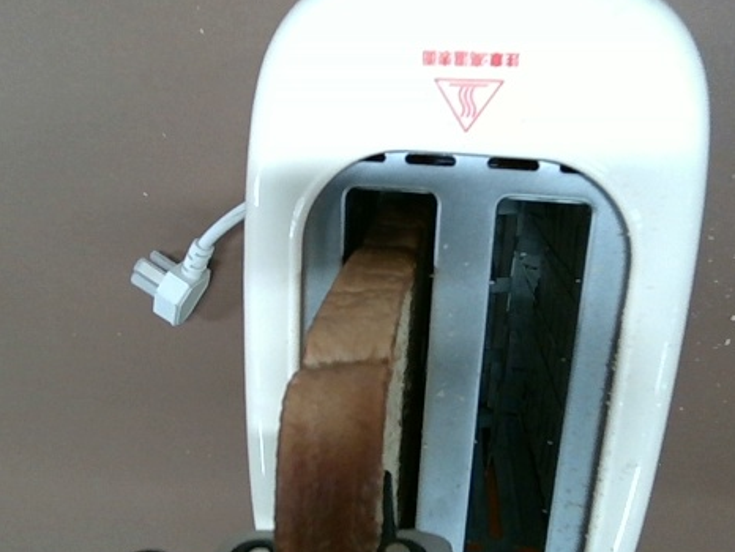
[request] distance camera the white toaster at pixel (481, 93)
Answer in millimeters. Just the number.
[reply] 151
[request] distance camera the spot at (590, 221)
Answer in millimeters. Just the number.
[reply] 162
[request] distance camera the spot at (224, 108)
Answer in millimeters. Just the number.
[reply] 323
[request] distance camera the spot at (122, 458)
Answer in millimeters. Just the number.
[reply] 392
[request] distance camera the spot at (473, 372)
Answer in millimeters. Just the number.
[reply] 177
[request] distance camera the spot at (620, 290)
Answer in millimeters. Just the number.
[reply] 163
